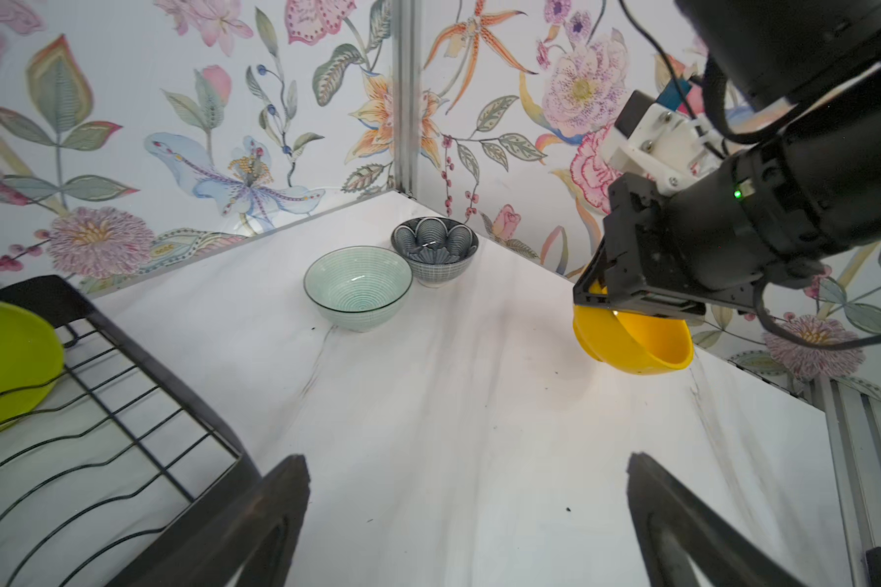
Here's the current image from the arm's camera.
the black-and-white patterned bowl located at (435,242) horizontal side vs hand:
left
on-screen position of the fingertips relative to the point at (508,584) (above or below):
above
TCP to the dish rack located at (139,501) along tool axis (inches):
3
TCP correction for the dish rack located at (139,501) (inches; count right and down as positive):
-9, 5
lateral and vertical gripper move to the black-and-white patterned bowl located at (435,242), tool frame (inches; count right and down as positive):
-2, 3
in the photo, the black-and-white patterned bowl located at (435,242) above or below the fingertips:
above
